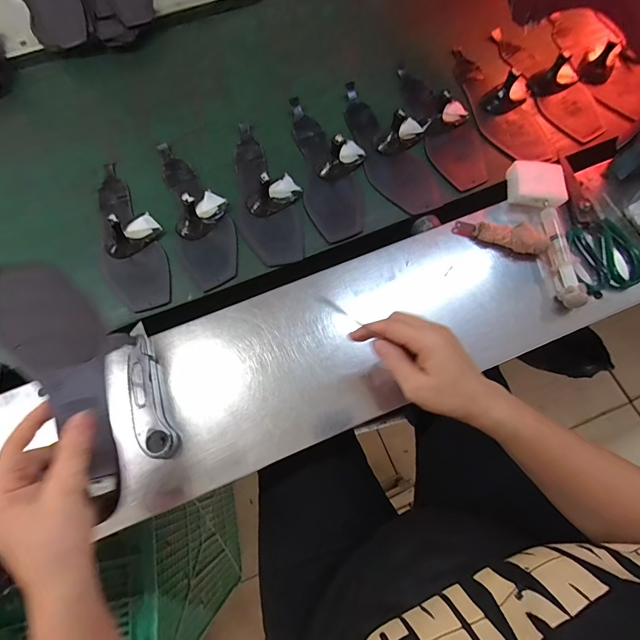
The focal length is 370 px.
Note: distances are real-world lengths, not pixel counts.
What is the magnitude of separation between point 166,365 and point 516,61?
764mm

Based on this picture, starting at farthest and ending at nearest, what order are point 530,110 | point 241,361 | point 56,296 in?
point 530,110
point 241,361
point 56,296

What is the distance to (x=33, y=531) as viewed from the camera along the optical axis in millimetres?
255

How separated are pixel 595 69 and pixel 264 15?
23.80 inches

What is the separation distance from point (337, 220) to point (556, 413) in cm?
111.6

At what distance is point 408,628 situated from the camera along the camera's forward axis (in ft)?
0.754

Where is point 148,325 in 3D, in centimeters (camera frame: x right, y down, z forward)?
(-22.0, 0.7, 47.0)

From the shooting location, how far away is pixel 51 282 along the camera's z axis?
370 mm

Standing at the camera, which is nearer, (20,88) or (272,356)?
(272,356)

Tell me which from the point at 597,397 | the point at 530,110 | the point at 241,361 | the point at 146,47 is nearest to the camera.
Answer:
the point at 241,361

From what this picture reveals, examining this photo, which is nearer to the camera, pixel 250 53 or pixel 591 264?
pixel 591 264

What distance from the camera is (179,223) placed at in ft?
1.723

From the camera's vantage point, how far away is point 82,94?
0.645 metres

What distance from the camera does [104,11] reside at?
2.162 feet

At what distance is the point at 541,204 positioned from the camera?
499mm

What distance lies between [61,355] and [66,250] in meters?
0.251

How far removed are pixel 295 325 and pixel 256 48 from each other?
53.5 centimetres

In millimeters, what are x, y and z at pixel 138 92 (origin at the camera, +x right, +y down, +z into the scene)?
(-320, -402, 648)

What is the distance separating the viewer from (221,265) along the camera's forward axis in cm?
51.2

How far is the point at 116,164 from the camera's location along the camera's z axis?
0.579 m

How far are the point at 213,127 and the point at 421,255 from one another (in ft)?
1.305

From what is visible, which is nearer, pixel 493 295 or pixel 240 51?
pixel 493 295

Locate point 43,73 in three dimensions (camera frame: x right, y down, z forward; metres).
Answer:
(-0.495, -0.440, 0.655)
